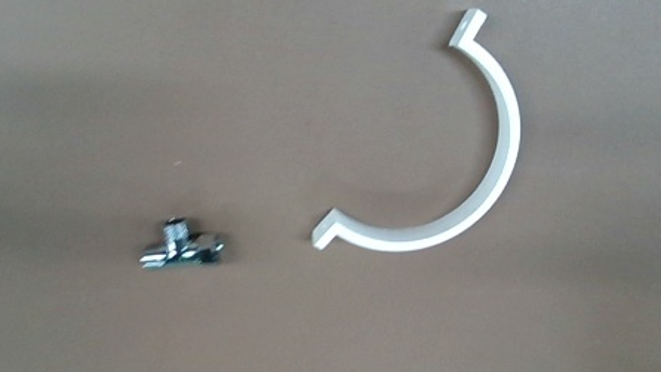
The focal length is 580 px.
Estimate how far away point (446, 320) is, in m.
0.47
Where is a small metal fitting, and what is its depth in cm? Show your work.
Position in the image: (180, 249)
Endpoints: (179, 218), (182, 262)
Size in the image = sqrt((182 - 179)**2 + (262 - 218)**2) = 44 px
Physical size ~ 3.4 cm
Depth = focal length * physical size / size in the image = 580 * 3.4 / 44 = 44.8 cm
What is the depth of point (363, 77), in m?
0.40
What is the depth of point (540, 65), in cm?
39.6
